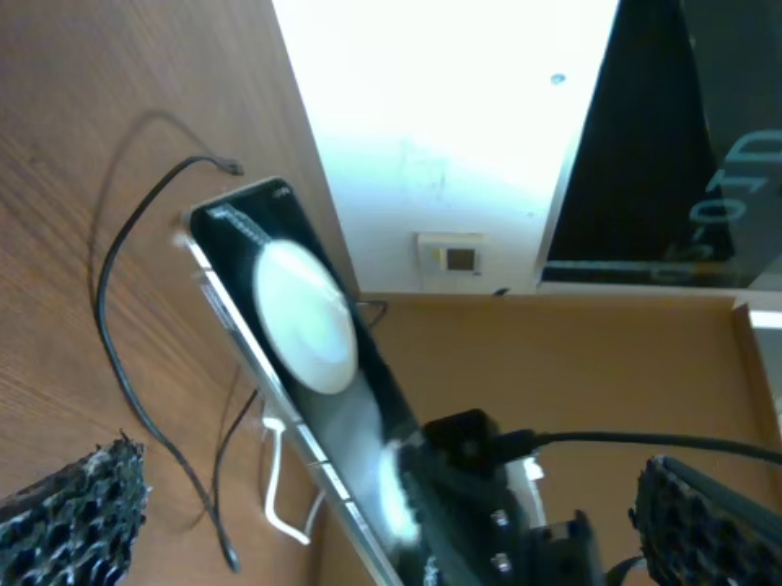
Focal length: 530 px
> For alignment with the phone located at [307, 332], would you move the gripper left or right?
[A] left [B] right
[A]
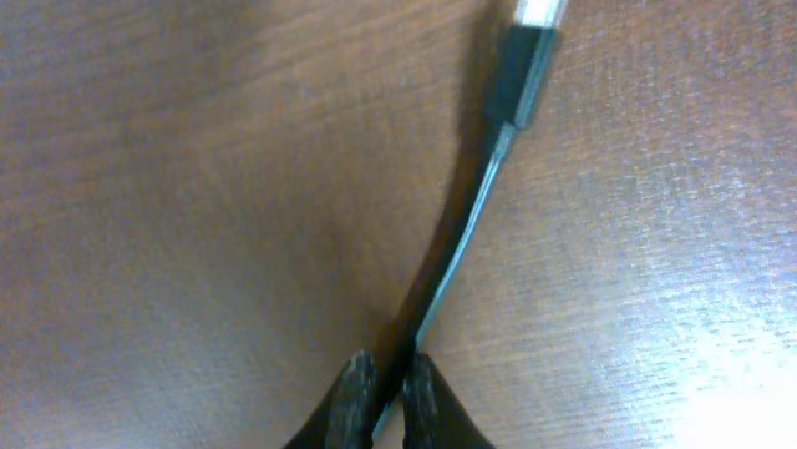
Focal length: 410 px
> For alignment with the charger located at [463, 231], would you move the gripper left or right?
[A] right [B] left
[A]
